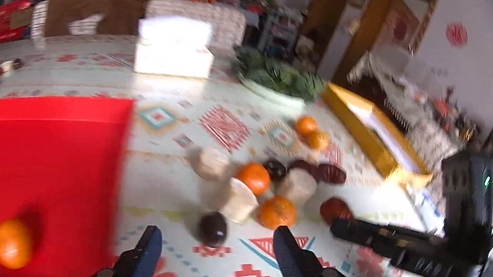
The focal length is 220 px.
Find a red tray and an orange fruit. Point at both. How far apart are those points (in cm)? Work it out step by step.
Red tray: at (42, 161), depth: about 17.7 cm
Orange fruit: at (277, 212), depth: about 18.8 cm
Offset across the image: about 23.8 cm
Depth offset = 18.8 - 17.7 = 1.1 cm
Straight-line distance = sqrt(offset across the image^2 + depth offset^2) = sqrt(23.8^2 + 1.1^2) = 23.8 cm
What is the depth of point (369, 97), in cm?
140.1
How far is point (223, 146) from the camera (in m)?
0.271
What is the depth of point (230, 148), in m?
0.272
